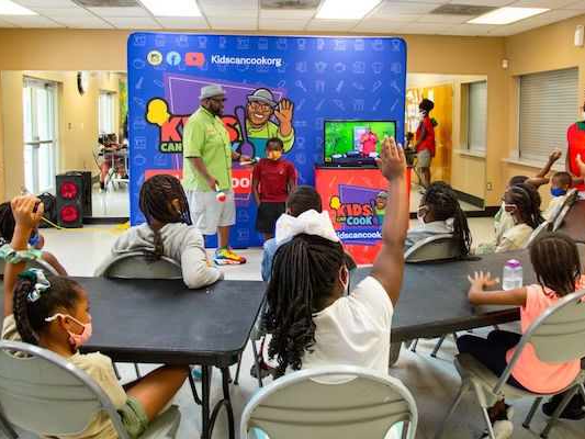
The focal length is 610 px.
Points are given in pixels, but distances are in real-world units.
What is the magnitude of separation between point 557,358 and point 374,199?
387 cm

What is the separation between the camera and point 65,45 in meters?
8.46

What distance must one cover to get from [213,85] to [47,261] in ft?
10.7

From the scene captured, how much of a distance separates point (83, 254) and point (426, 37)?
555 cm

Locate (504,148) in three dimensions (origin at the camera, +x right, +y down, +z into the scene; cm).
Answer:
(318, -106, 908)

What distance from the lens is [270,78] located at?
6300mm

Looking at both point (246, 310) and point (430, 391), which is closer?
point (246, 310)

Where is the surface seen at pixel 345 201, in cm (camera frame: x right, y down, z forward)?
(52, -18, 603)

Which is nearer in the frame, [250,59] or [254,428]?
[254,428]

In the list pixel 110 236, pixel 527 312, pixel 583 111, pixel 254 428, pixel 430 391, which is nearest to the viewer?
pixel 254 428

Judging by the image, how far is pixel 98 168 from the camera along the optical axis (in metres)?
11.3

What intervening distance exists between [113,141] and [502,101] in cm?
701

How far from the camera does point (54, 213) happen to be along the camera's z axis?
8.39m

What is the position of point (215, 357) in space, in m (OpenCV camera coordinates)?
(-0.23, 0.42, 1.85)

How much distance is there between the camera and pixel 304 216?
1746 millimetres

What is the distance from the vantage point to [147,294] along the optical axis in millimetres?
2437

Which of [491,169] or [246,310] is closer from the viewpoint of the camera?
[246,310]

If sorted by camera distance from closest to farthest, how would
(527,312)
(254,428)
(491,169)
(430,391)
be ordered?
(254,428), (527,312), (430,391), (491,169)

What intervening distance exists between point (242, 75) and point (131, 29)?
3003 millimetres

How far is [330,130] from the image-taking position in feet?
20.5

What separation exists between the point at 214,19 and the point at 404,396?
7.01 m

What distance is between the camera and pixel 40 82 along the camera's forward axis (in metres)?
9.52

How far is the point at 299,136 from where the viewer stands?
634cm
